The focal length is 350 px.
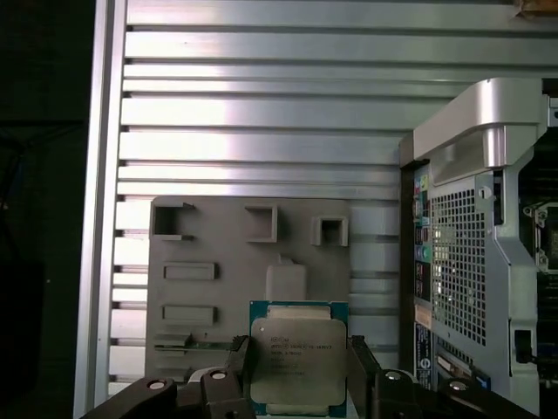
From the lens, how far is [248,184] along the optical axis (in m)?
0.387

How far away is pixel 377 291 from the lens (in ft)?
1.240

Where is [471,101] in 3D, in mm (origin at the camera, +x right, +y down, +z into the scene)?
(131, -76, 231)

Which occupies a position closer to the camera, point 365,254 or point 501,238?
point 501,238

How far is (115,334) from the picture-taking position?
0.378 meters

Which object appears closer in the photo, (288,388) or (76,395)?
(288,388)

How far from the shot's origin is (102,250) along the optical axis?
15.11 inches

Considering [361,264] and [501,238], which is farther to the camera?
[361,264]

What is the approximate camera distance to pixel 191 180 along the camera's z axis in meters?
0.389

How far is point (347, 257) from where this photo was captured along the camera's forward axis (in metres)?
0.375

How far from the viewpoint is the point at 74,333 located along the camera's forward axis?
3.911ft

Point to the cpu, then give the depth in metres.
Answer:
[296,360], 0.153 metres

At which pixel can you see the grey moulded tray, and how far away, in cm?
(227, 263), 37.5 cm

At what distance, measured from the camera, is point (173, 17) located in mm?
399

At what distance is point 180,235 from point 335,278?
16.8cm

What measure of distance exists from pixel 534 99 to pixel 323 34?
0.249 m

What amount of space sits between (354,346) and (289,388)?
1.43 inches

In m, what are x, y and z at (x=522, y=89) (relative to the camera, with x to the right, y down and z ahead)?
(0.154, -0.079, 0.215)

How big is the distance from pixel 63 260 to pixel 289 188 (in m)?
1.147
